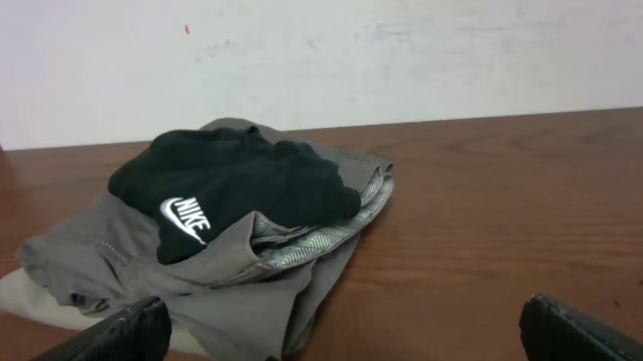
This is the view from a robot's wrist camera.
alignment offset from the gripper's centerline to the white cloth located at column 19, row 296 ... 27 cm to the left; 14 cm down
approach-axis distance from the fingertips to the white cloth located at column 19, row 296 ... 16 cm
